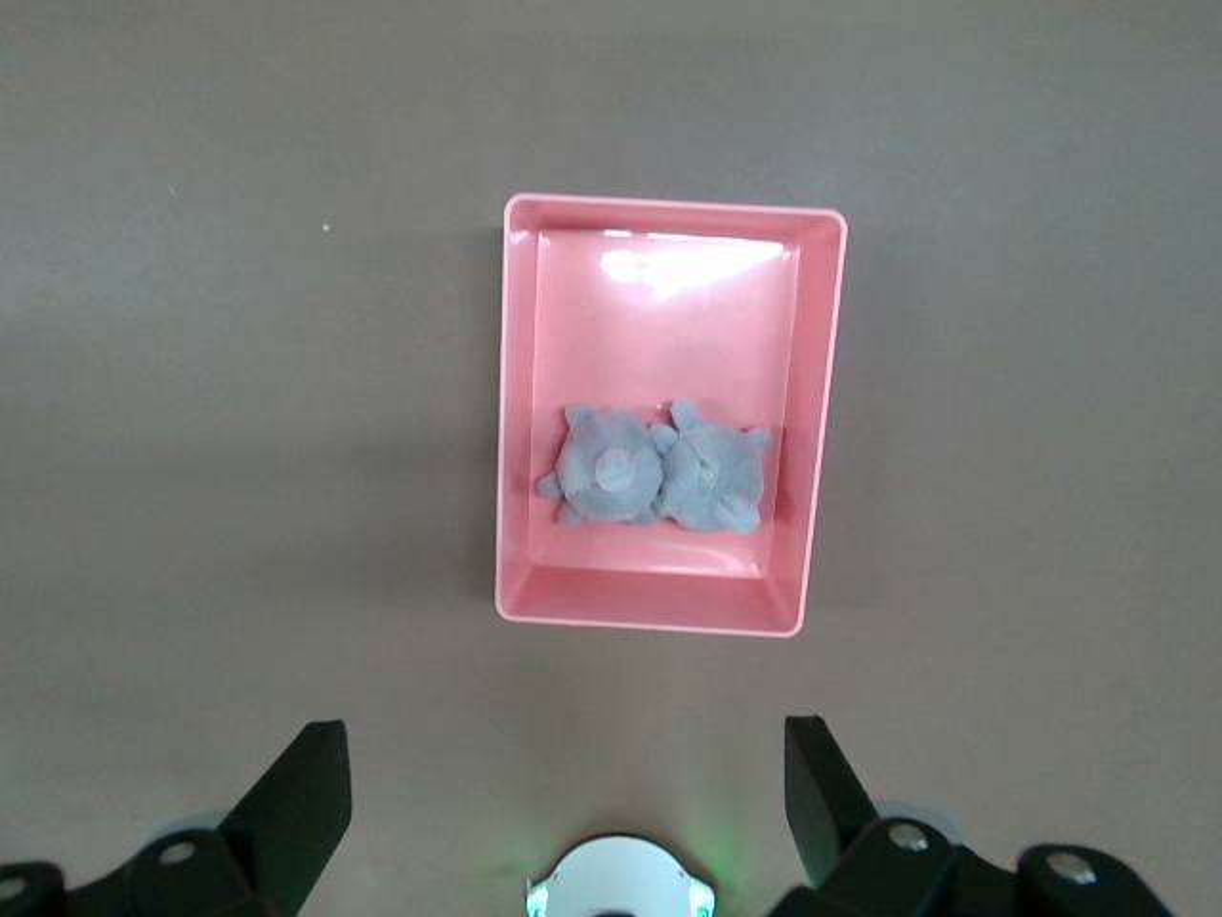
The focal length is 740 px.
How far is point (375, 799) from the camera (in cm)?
73.6
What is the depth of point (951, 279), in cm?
61.0
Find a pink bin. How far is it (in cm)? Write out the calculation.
Position in the image: (642, 304)
Edge pixels: (652, 627), (676, 204)
Size in pixels = sqrt((676 - 652)^2 + (627 - 204)^2) = 424 px
Real size: about 32.5 cm
Depth = focal length * real size / size in pixels = 740 * 32.5 / 424 = 56.7 cm
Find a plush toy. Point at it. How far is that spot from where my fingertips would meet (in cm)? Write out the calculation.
Where the fingertips would meet: pixel (566, 730), depth: about 16.4 cm
Plush toy: pixel (711, 459), depth: about 58.2 cm
Ahead = object depth - fingertip depth = 58.2 - 16.4 = 41.8 cm
Right of the fingertips: about 8.6 cm
Down from the fingertips: about -6.1 cm
Distance = sqrt(ahead^2 + right^2 + down^2) = sqrt(41.8^2 + 8.6^2 + (-6.1)^2) = 43.1 cm
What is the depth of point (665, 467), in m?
0.61
